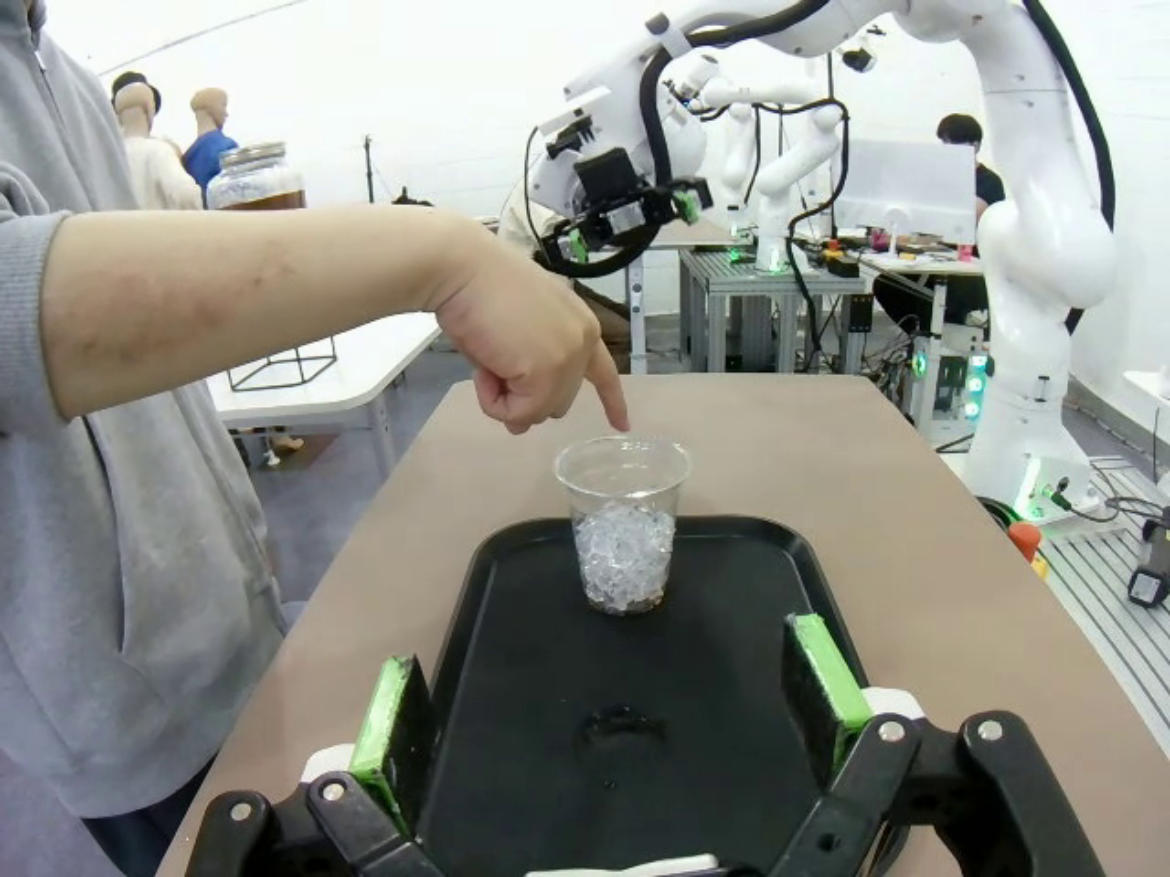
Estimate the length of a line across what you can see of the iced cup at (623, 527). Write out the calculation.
Real size ≈ 12.5 cm
Opposite edges: (623, 437), (623, 614)
Size in the image = 614 − 437 = 177 px
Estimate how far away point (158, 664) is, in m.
0.388
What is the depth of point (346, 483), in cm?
260.8
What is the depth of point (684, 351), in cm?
298.0
